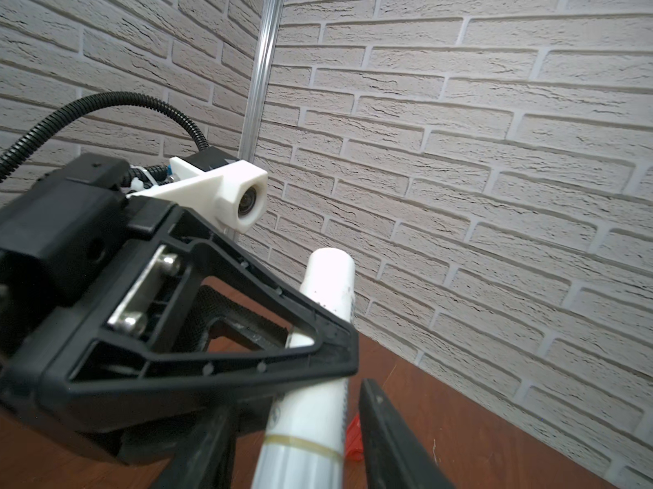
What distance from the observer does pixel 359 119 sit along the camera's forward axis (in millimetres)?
650

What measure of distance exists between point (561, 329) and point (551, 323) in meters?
0.015

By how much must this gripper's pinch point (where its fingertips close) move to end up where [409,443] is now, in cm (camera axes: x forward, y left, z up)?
(-2.6, -3.1, 0.4)

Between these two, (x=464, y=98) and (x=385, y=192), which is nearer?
(x=464, y=98)

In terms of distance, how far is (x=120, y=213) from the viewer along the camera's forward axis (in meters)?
0.080

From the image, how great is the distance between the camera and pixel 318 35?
0.677 metres

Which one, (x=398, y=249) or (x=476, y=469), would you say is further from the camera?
(x=398, y=249)

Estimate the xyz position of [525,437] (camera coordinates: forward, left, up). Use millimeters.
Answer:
(508, -330, -303)

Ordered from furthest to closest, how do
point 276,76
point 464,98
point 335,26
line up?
point 276,76 → point 335,26 → point 464,98

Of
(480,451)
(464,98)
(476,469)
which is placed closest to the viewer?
(476,469)

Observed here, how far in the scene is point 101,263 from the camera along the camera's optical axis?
7.4 cm

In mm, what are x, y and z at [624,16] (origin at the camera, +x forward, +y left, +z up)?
(447, -433, 314)

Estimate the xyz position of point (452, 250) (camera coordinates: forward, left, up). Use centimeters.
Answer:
(59.0, -25.1, -1.1)

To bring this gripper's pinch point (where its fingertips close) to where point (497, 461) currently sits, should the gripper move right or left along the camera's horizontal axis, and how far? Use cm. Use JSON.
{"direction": "right", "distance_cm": 25.8}

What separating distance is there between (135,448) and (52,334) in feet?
0.170

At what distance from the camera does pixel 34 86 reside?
1.260 feet

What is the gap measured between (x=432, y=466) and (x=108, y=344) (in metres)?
0.079

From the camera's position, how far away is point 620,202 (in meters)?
0.473

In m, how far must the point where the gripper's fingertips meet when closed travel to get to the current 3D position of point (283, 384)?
0.019

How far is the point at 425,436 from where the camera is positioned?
1.426 feet

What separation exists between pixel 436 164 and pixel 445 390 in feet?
1.363

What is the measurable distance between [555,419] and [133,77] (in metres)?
0.980

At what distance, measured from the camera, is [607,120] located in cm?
46.8

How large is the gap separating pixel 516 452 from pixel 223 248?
0.581 metres

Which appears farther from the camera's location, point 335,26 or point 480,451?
point 335,26

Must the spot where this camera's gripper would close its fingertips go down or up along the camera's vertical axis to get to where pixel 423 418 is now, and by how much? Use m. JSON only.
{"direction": "down", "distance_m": 0.214}

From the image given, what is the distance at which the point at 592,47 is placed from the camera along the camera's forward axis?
46.5 centimetres
